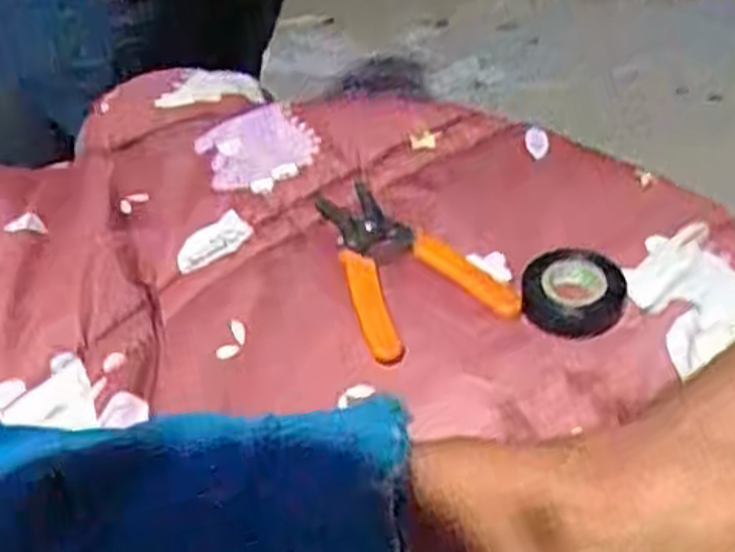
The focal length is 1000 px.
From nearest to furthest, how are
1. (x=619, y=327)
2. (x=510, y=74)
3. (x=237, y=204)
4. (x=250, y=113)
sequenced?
1. (x=619, y=327)
2. (x=237, y=204)
3. (x=250, y=113)
4. (x=510, y=74)

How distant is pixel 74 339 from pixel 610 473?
45.5 cm

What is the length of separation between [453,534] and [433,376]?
0.289 m

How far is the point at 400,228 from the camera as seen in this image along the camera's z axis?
2.191 feet

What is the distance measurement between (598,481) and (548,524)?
0.019 m

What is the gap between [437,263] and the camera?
0.645 metres

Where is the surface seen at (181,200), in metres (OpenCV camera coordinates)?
(-0.137, -0.056, 0.740)

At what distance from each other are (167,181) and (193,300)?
0.134 metres

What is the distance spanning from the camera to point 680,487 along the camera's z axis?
282 millimetres

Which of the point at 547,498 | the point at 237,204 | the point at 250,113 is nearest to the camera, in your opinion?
the point at 547,498

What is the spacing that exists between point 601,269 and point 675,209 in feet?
0.300

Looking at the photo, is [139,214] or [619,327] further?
[139,214]

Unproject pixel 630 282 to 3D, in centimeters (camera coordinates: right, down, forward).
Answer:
(16.9, 0.4, 63.6)

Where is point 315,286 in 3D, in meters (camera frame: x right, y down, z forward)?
(-0.033, 0.007, 0.643)

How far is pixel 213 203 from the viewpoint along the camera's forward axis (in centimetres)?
71.8

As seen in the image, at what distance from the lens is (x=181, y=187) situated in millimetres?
760

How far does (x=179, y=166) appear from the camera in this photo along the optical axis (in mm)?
784

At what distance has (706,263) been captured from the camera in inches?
25.41

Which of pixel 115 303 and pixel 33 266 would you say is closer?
pixel 115 303

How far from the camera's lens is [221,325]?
25.85 inches

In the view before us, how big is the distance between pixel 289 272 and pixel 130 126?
0.909 ft

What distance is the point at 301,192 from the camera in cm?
72.0
